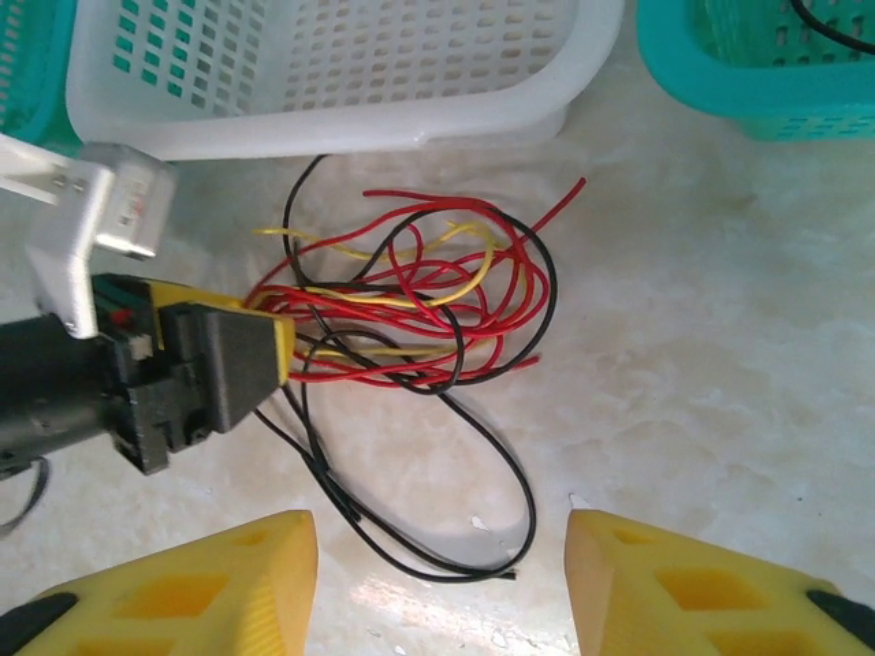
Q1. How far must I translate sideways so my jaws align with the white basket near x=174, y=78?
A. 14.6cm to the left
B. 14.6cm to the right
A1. A.

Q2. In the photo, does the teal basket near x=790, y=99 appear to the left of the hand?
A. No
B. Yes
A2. A.

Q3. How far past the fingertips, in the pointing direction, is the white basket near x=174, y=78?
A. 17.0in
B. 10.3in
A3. B.

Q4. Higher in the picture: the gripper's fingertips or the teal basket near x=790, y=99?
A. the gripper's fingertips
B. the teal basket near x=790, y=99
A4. B.

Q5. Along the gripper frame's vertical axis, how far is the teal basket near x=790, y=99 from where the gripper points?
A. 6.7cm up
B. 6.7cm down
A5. A.

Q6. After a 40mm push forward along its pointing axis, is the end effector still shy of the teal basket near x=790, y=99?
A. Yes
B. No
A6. A.

